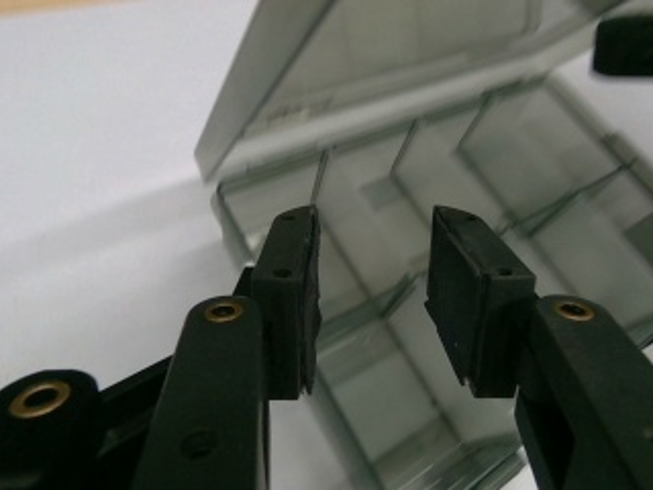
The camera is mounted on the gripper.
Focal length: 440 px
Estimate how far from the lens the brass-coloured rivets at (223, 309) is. 7.5 cm
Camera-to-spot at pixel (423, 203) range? 22.3 cm
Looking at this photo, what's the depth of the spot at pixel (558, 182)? 20.0 cm
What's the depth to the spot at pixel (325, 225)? 21.0 cm
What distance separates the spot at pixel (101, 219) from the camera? 19.5 cm
